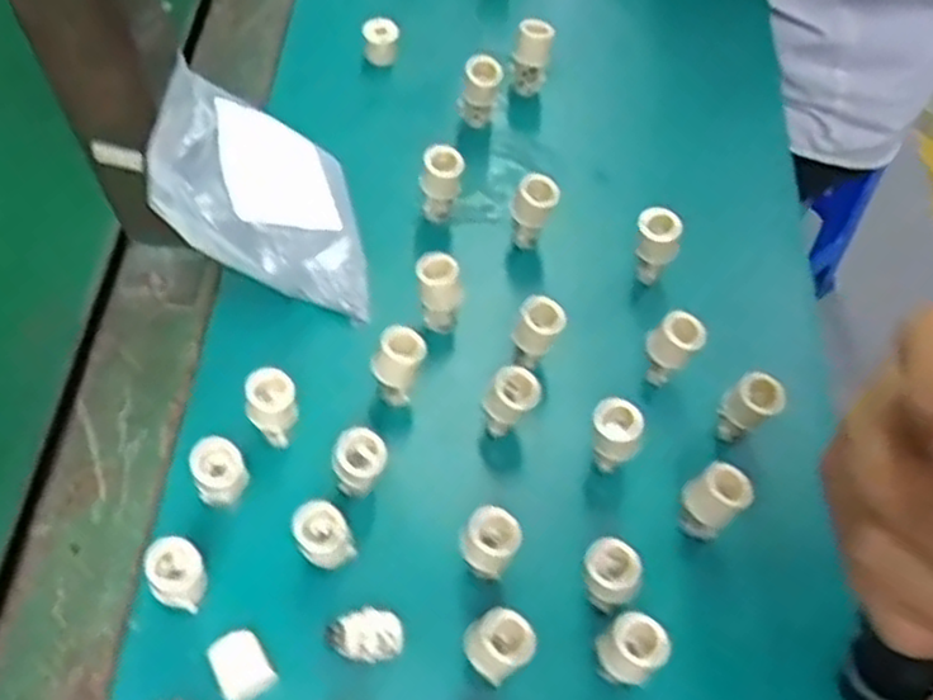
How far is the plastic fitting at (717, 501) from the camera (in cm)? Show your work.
Edges: (683, 530), (743, 472)
True size: about 3.6 cm
Apparent size = sqrt((743 - 683)^2 + (530 - 472)^2) = 83 px
Focal length: about 870 px
Distance = focal length * true size / apparent size = 870 * 3.6 / 83 = 37.7 cm
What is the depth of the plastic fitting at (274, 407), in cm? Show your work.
Edges: (271, 367), (275, 447)
True size: about 3.5 cm
Apparent size = sqrt((275 - 271)^2 + (447 - 367)^2) = 80 px
Distance = focal length * true size / apparent size = 870 * 3.5 / 80 = 38.1 cm
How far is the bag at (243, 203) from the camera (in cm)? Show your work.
Edges: (146, 146), (369, 293)
True size: about 12.7 cm
Apparent size = sqrt((369 - 146)^2 + (293 - 146)^2) = 267 px
Distance = focal length * true size / apparent size = 870 * 12.7 / 267 = 41.4 cm
